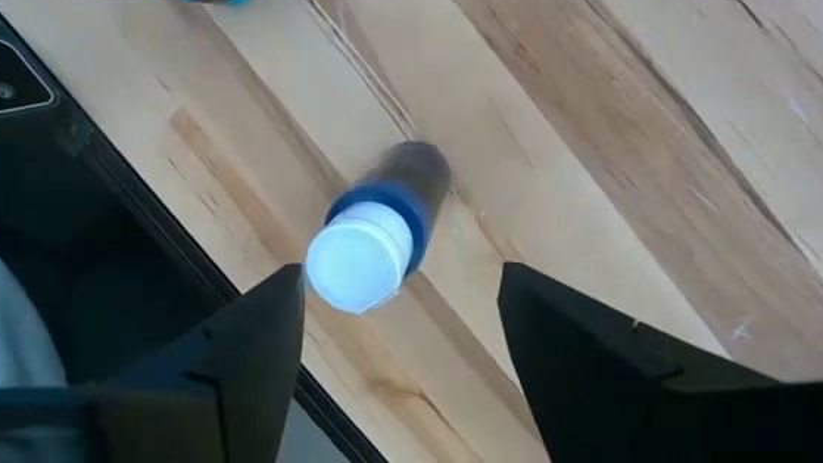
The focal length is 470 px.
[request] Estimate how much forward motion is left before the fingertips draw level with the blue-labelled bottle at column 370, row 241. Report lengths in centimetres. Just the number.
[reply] 1.9
